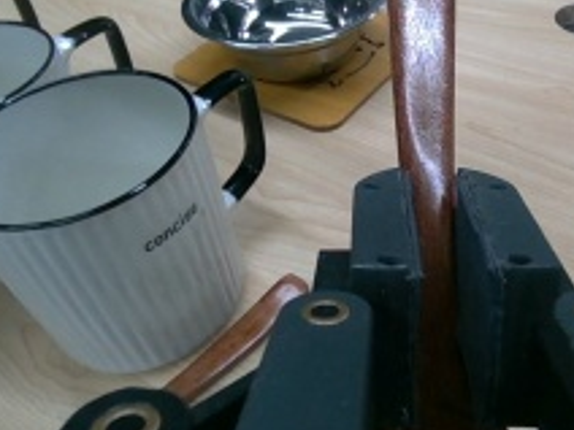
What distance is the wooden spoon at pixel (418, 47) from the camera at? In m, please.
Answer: about 0.102 m
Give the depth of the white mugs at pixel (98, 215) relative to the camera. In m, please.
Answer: about 0.193 m
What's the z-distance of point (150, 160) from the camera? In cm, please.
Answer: about 26.6 cm
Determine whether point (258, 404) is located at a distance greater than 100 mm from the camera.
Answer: no
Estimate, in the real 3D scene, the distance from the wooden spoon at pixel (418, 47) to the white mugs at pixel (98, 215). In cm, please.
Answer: about 12.5 cm
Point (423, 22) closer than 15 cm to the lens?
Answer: yes
